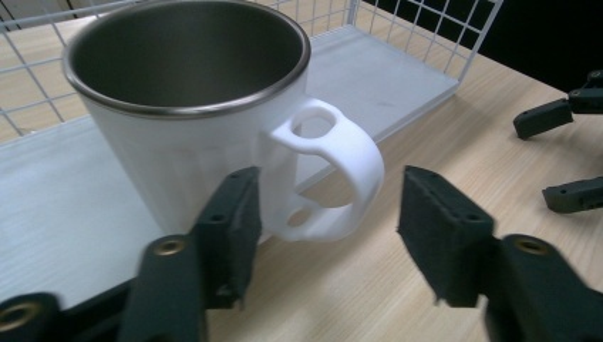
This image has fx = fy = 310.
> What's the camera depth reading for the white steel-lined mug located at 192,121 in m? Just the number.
0.100
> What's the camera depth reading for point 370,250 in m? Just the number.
0.196
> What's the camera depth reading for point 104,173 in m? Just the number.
0.198
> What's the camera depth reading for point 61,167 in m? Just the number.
0.199
